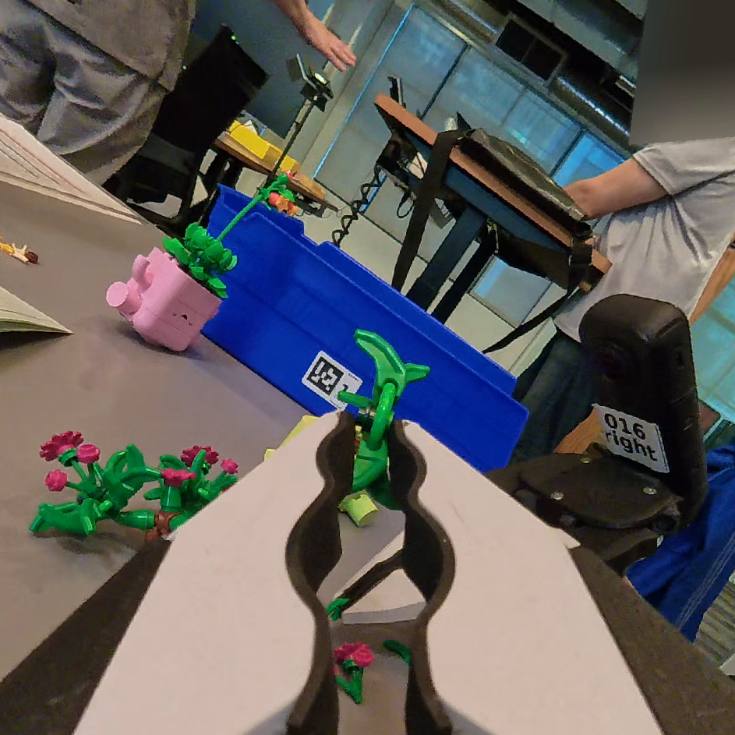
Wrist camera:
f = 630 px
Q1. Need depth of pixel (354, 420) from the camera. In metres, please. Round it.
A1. Roughly 0.13m.

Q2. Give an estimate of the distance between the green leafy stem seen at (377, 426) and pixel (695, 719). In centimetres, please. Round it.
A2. I'd say 9cm.

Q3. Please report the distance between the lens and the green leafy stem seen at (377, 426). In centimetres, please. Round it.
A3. 14cm, roughly.

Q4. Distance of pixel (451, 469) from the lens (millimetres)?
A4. I'd say 112mm.

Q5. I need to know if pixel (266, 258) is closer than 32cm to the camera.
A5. No.

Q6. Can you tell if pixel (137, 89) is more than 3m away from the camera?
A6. No.

